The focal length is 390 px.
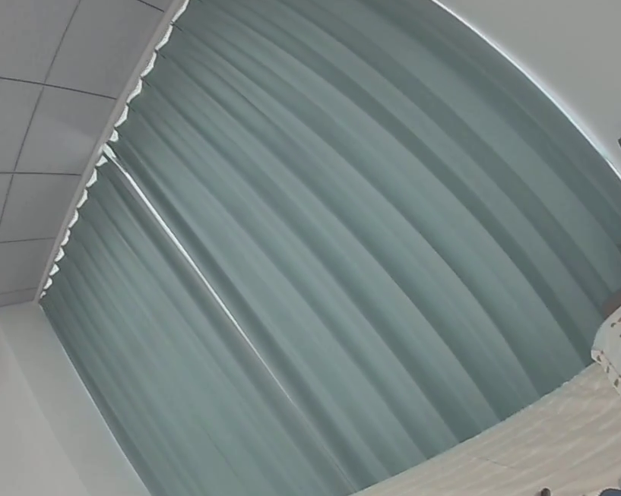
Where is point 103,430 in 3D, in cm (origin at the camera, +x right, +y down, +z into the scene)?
(-160.0, 138.8, 255.6)

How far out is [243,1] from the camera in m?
1.95

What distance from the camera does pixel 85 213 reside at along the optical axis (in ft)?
8.49

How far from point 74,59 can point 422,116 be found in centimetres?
176.0

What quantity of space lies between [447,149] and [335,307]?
80.8 centimetres

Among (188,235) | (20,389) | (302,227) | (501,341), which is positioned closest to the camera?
(501,341)

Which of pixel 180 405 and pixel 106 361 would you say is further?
pixel 106 361

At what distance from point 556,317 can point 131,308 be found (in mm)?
2332

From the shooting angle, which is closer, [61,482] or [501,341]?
[501,341]

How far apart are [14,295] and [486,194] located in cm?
338.8

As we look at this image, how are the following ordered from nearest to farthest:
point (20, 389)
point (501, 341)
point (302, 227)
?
1. point (501, 341)
2. point (302, 227)
3. point (20, 389)

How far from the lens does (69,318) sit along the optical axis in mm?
2770

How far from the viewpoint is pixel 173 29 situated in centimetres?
215.7

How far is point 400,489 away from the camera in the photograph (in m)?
1.17

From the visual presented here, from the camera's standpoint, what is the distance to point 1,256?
2.34m

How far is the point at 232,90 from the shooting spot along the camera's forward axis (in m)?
2.00

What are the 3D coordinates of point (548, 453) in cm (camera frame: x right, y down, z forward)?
(58.9, 43.4, 80.8)

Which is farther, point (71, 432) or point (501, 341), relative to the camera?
point (71, 432)

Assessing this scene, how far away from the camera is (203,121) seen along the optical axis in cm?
209.0

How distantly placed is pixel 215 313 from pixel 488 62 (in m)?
1.72

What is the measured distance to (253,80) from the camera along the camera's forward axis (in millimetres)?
1950

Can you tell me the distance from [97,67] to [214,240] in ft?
4.02

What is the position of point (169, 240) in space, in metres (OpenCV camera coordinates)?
(-0.810, -0.065, 2.223)
